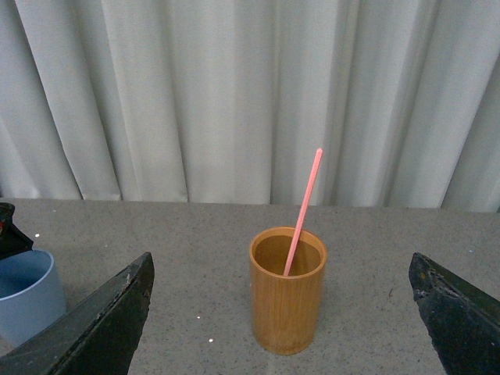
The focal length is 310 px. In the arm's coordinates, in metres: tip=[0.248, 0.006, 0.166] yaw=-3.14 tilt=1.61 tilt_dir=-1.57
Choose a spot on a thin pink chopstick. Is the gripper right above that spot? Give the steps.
Thin pink chopstick: at (316, 162)
Spot straight below the gripper: below the image
Offset right in the image ≈ 0.061 m
Offset up in the image ≈ 0.242 m
Image right, in the arm's axes = (cos(yaw), sin(yaw)) = (cos(-3.14), sin(-3.14)) = (-1.000, -0.002)
Image up, in the arm's axes = (-sin(yaw), cos(yaw)) = (0.002, -1.000)
Move = offset right × image right + offset up × image up = 0.061 × (-1.000, -0.002) + 0.242 × (0.002, -1.000) = (-0.061, -0.242) m
Target = tip + move = (0.248, 0.006) + (-0.061, -0.242) = (0.187, -0.236) m
Distance to move = √((-0.061)² + (-0.242)²) = 0.250 m
Lined up (within 0.02 m)? 0.250 ≥ 0.02, so no
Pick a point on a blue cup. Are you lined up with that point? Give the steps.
Blue cup: at (32, 294)
Spot straight below the gripper: below the image
Offset right in the image ≈ -0.250 m
Offset up in the image ≈ 0.160 m
Image right, in the arm's axes = (cos(yaw), sin(yaw)) = (cos(-3.14), sin(-3.14)) = (-1.000, -0.002)
Image up, in the arm's axes = (-sin(yaw), cos(yaw)) = (0.002, -1.000)
Move = offset right × image right + offset up × image up = -0.250 × (-1.000, -0.002) + 0.160 × (0.002, -1.000) = (0.250, -0.160) m
Target = tip + move = (0.248, 0.006) + (0.250, -0.160) = (0.498, -0.154) m
Distance to move = √(0.250² + (-0.160)²) = 0.297 m
Lined up (within 0.02 m)? 0.297 ≥ 0.02, so no
